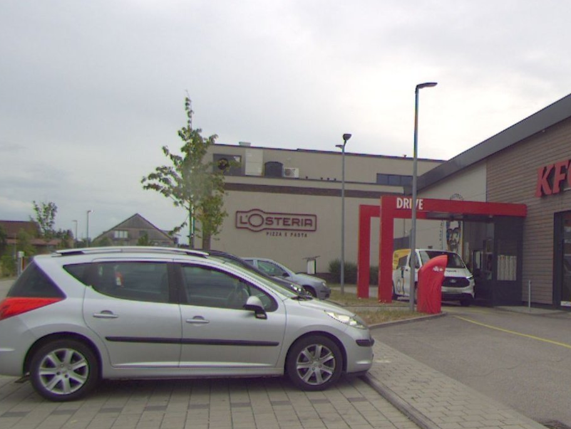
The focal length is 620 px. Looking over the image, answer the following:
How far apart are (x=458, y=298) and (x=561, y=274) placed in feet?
13.9

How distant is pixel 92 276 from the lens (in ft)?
22.5

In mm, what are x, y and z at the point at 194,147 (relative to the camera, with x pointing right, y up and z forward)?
(-2365, 1706, 17574)

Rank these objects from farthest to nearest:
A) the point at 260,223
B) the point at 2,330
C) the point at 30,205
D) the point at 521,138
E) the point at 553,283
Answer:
the point at 30,205 → the point at 260,223 → the point at 521,138 → the point at 553,283 → the point at 2,330

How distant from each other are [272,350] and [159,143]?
1122 centimetres

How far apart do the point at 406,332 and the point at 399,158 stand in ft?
125

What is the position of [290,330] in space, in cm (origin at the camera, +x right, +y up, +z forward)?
(6, -123, 688)

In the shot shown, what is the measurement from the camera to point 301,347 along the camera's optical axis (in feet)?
22.9

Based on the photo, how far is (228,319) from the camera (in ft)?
22.4

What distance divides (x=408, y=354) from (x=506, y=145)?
14.8 metres

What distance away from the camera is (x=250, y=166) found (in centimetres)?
4583

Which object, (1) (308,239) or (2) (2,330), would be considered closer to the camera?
(2) (2,330)

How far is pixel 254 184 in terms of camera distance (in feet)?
144

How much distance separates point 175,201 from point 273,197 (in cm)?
2672

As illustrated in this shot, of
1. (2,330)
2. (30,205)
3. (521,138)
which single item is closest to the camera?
(2,330)

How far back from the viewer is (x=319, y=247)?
4408 cm

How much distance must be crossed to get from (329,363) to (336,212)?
3759 centimetres

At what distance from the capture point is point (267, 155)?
47.7m

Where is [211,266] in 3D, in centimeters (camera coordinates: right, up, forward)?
(-80, -56, 715)

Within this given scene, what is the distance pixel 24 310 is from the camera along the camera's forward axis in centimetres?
665

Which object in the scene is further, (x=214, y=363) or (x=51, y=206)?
(x=51, y=206)

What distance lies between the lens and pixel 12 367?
6.60 metres

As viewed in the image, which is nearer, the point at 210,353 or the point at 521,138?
the point at 210,353
